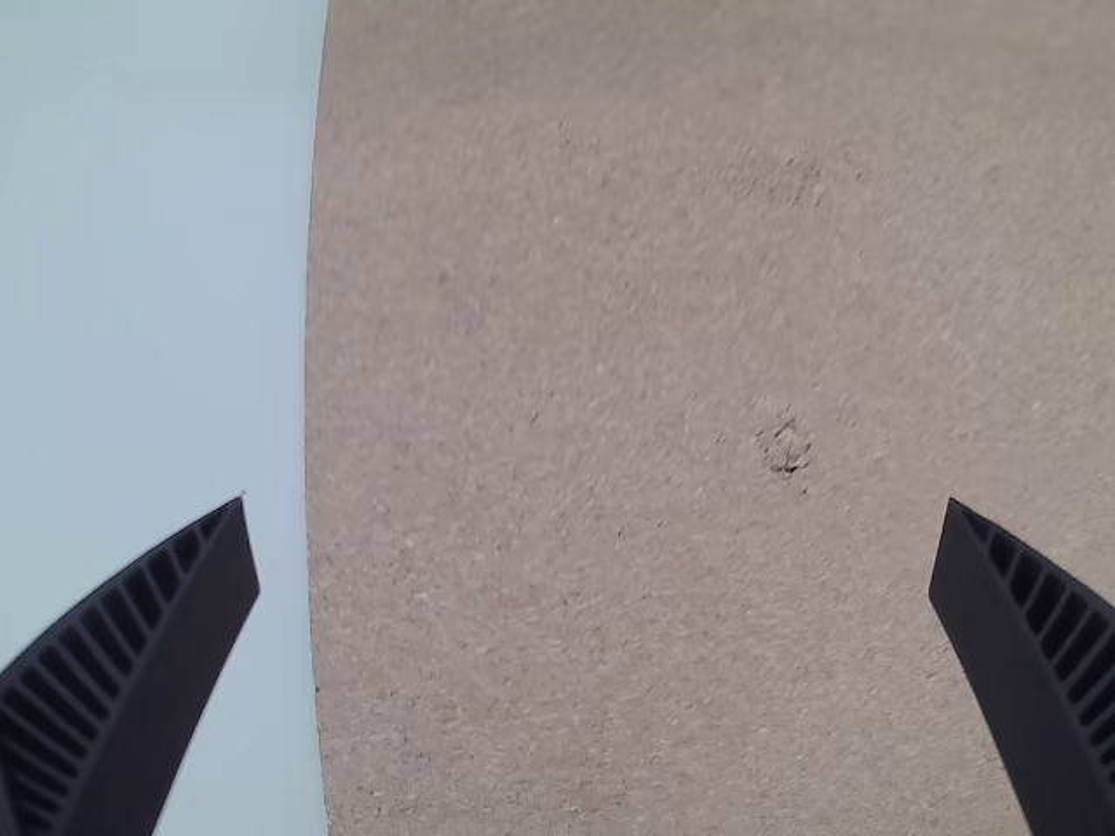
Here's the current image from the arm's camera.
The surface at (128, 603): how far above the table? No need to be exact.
5 inches.

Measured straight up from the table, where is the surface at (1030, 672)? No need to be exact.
5 inches.

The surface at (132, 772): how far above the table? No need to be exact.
6 inches.

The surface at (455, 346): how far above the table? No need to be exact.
0 inches.

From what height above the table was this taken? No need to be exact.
9 inches.

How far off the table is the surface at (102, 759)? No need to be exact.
6 inches.

